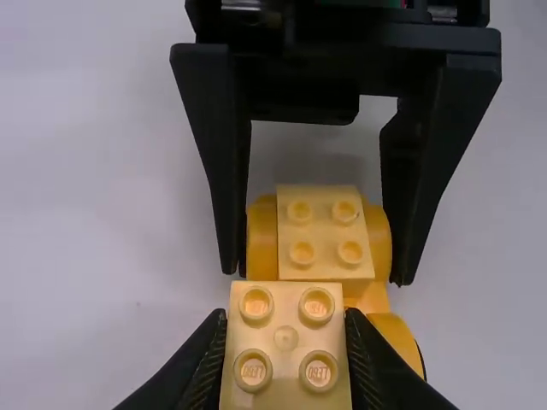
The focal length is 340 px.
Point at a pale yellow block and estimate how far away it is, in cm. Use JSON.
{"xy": [323, 245], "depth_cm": 11.2}
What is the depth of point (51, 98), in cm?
20.9
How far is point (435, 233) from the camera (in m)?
0.166
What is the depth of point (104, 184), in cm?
17.4
